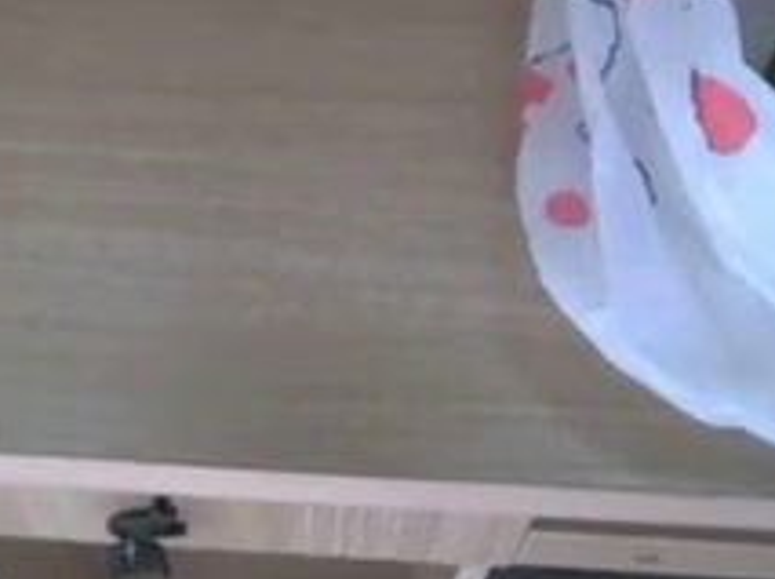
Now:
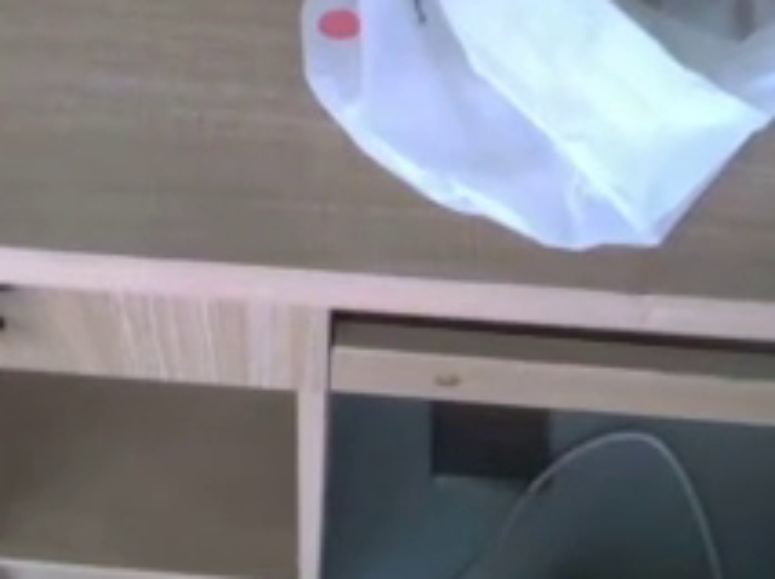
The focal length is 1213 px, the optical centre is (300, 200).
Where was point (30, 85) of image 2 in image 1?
[214, 270]
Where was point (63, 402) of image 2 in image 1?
hidden
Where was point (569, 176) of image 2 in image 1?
out of view
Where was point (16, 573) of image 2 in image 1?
out of view
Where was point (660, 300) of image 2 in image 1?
out of view
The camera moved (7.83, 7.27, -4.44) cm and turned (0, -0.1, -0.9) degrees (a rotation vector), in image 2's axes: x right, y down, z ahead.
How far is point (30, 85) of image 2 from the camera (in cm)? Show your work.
Match in image 1: (214, 270)
Lens distortion: small
With the camera's turn undone = (214, 270) rotated by (0, 0.1, 0.9) degrees = (215, 269)
Parallax in x = 215 - 30 = 185 px
Pixels from centre = 215 - 300 = -85 px
Depth = (focal length · move right - pixels from centre · move ahead) / parallax = (1213 · 7.83 - (-85) · (-4.44)) / 185 = (9497.79 - 377.4) / 185 = 9120.39 / 185 = 49.3 cm
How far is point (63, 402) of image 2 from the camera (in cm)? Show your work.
Match in image 1: hidden, so can't triangulate
Depth ≈ 105.5 cm
